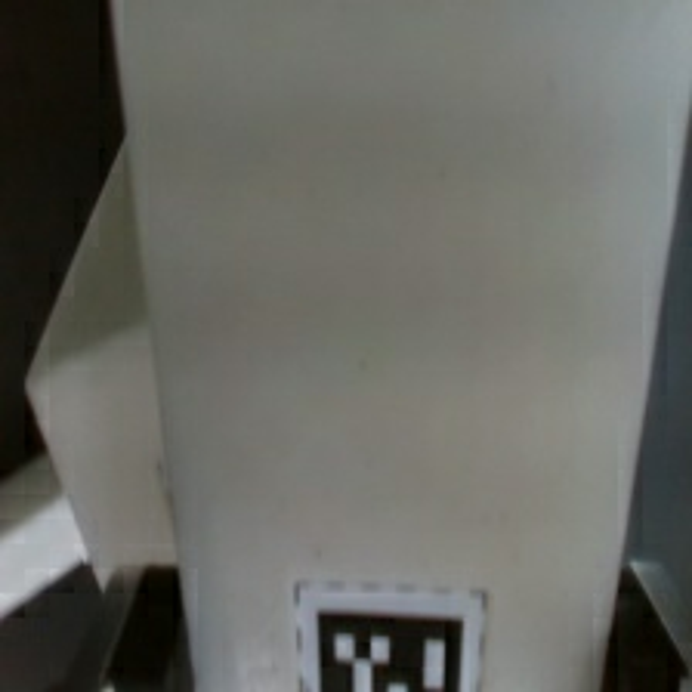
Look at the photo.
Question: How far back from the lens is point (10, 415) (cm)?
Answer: roughly 22.5 cm

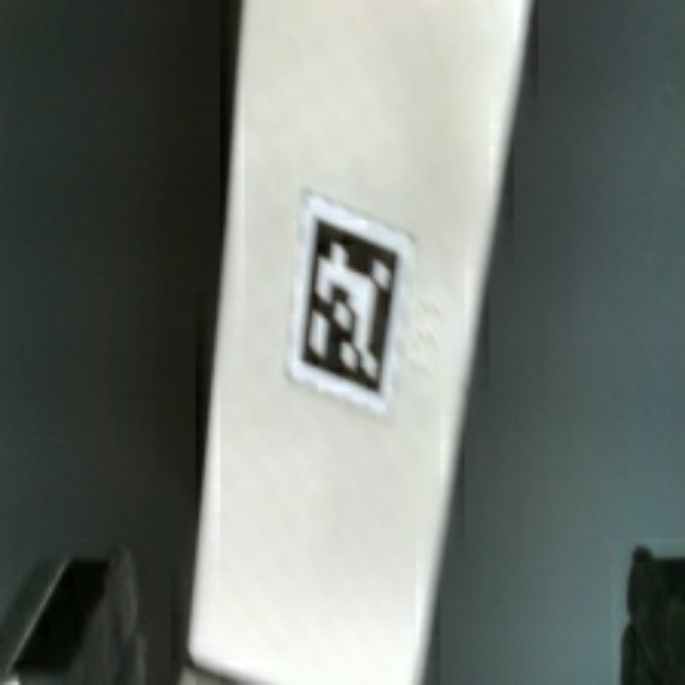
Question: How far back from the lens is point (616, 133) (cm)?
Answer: roughly 16.6 cm

